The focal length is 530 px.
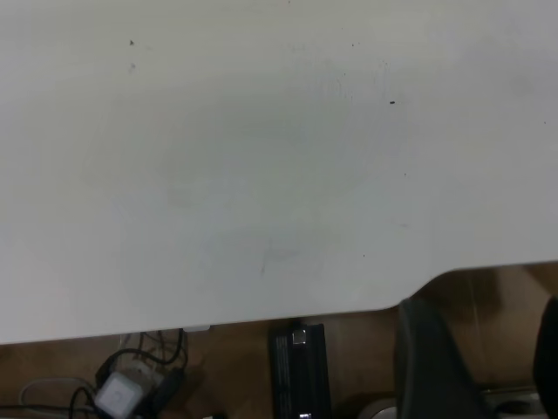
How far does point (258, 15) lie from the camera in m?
0.43

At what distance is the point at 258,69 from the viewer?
426 mm

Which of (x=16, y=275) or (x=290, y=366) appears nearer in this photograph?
(x=16, y=275)

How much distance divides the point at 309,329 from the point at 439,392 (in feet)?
3.98

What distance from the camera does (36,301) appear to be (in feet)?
1.30

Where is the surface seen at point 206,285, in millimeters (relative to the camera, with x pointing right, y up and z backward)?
(-58, -52, -396)

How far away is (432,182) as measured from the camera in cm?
41.0

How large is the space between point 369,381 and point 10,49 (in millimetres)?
1080

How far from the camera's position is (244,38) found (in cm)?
43.0

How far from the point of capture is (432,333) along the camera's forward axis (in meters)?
0.10

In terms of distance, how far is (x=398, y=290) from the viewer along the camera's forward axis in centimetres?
39.6

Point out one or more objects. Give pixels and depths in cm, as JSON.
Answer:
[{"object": "black box", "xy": [299, 371], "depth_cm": 125.6}]

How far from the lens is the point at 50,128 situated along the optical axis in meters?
0.42

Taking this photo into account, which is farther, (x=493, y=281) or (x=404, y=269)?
(x=493, y=281)

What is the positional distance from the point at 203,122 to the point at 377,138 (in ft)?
0.45

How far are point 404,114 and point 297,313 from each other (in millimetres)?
175

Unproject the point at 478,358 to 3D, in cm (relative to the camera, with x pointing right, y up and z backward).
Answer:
(45.6, -33.6, -127.1)
